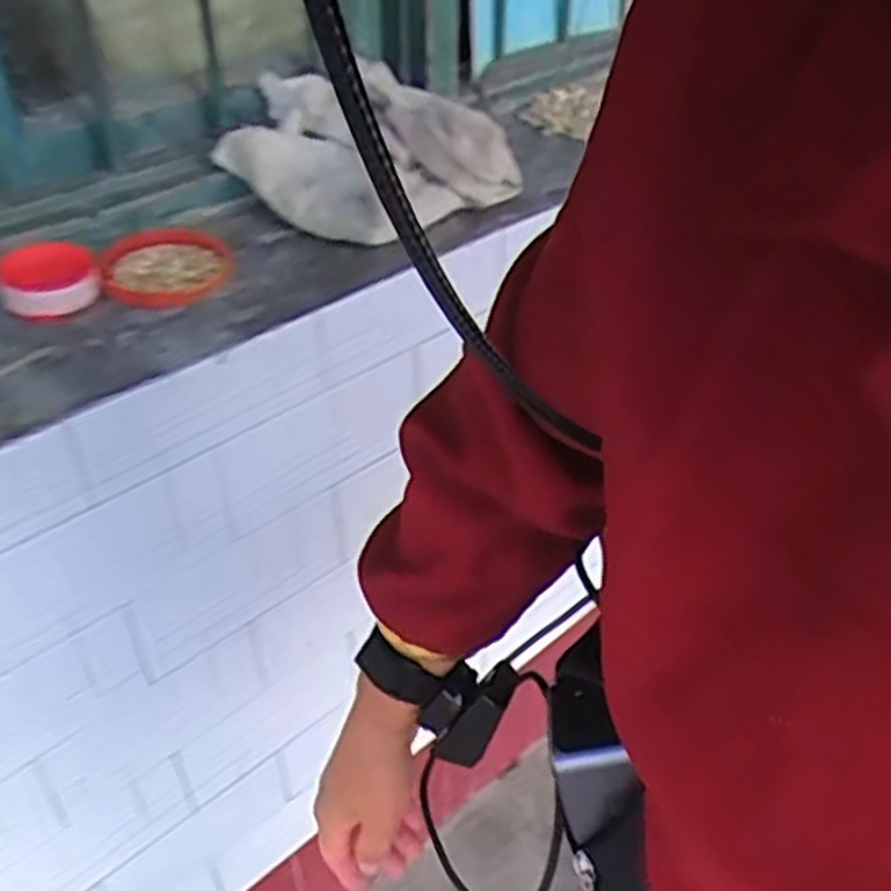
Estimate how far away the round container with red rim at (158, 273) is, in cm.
69.7
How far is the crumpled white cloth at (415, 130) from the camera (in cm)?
79.1
